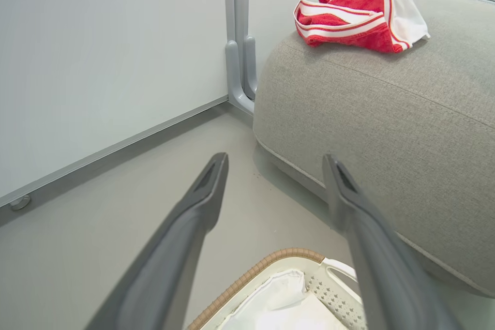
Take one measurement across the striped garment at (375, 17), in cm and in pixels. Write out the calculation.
Physical size ≈ 19.9 cm
Opposite edges: (294, 17), (422, 17)
Size in pixels = 422 - 294 = 128 px
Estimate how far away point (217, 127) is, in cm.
75.9
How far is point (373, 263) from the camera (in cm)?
6.7
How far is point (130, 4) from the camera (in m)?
0.44
